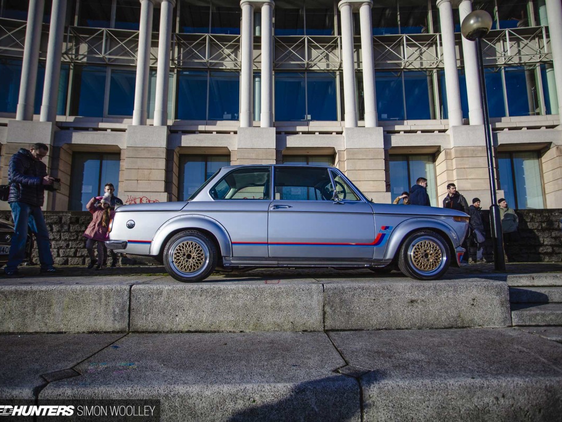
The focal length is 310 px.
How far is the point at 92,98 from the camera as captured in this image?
49.0 ft

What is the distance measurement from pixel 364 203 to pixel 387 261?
786mm

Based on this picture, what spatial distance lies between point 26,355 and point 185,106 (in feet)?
48.0

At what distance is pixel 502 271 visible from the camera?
5088 mm

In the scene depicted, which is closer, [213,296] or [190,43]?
[213,296]

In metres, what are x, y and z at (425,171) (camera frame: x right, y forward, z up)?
(6.93, 15.03, 1.88)

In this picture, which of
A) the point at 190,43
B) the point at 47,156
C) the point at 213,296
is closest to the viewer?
the point at 213,296

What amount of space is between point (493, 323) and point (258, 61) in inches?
605

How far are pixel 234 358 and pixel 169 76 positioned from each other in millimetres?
16010

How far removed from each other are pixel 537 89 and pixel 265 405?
19374mm

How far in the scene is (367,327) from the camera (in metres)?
3.14

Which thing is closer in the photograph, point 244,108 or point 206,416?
point 206,416

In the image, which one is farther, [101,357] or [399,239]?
[399,239]

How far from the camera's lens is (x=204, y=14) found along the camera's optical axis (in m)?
16.1

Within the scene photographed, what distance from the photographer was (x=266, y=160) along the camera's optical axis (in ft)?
45.4

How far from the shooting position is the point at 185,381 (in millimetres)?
1928

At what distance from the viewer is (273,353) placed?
242 centimetres

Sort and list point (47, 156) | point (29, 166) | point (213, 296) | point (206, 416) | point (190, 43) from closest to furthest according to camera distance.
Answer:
1. point (206, 416)
2. point (213, 296)
3. point (29, 166)
4. point (47, 156)
5. point (190, 43)

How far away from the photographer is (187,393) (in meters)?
1.84

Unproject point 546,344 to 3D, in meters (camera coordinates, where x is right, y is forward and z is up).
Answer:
(2.20, 2.61, -1.11)

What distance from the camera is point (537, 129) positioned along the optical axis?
46.2 feet

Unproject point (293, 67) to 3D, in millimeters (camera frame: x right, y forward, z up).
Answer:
(629, 15635, 7143)

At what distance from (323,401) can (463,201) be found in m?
7.35
